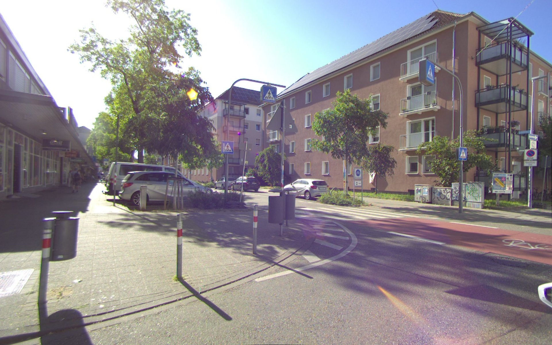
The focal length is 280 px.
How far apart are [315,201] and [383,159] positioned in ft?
26.8

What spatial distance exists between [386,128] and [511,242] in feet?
63.1

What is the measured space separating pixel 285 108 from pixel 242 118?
48.6 m

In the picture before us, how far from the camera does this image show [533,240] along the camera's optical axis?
22.5 feet

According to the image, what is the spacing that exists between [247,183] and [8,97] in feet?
66.5

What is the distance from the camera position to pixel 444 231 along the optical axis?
25.1 feet

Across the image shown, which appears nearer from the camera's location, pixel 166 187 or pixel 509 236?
pixel 509 236

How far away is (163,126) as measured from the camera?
37.7 ft

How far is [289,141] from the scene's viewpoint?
37647 mm

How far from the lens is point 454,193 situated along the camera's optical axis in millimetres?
16393

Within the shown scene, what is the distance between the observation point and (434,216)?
431 inches

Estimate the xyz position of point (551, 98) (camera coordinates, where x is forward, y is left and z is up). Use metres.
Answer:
(28.48, -27.55, 7.33)

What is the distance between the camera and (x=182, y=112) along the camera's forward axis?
36.6ft

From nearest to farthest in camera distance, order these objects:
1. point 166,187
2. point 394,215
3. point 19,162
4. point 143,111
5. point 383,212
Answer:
point 143,111 → point 394,215 → point 383,212 → point 166,187 → point 19,162

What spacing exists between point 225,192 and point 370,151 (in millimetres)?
13910

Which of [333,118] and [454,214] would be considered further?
[333,118]

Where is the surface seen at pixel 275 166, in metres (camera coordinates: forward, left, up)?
(37.10, 0.37, 1.06)

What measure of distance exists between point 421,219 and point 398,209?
12.0 feet

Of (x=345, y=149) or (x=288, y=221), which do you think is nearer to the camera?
(x=288, y=221)

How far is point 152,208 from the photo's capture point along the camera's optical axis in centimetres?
1111

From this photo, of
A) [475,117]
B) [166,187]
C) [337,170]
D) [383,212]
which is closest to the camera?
[383,212]

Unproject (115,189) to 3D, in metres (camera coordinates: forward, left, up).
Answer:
(14.21, 8.16, -0.69)

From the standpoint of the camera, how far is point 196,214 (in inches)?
376
